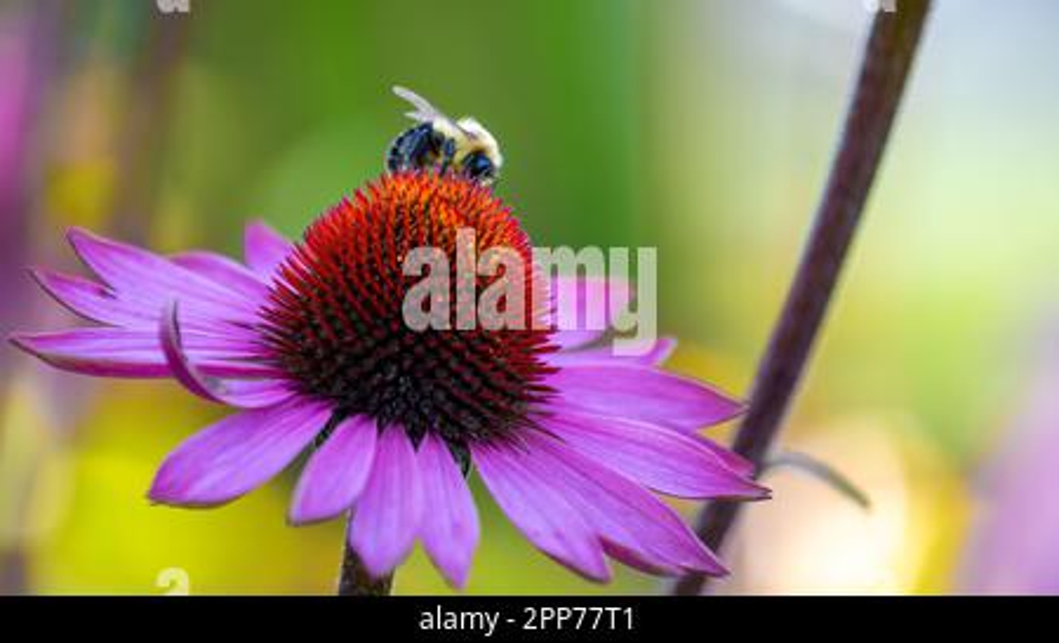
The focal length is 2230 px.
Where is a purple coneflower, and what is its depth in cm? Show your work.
Pixel: (401, 392)
Opposite edges: (41, 279), (761, 491)
Span in pixels = sqrt((761 - 41)**2 + (491 - 279)**2) = 751 px
Actual span ~ 8.5 cm
Depth = focal length * actual span / span in pixels = 2230 * 8.5 / 751 = 25.2 cm
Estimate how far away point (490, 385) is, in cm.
25.8
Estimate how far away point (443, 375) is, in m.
0.25
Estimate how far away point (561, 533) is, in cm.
22.8
